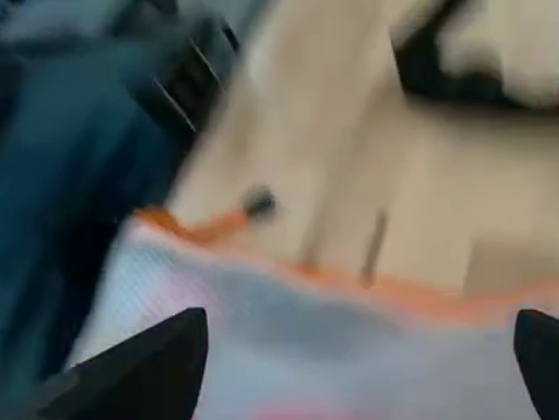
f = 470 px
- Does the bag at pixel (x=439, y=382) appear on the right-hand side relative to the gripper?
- yep
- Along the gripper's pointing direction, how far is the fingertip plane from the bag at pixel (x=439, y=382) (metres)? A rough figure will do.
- Ignoring sideways offset, the bag at pixel (x=439, y=382) is ahead of the fingertips along the gripper's axis by 0.07 metres.
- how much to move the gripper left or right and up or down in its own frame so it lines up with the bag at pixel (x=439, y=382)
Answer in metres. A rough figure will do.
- The in-plane displacement from the gripper axis to the bag at pixel (x=439, y=382) amounts to 0.04 metres to the right and 0.06 metres down.
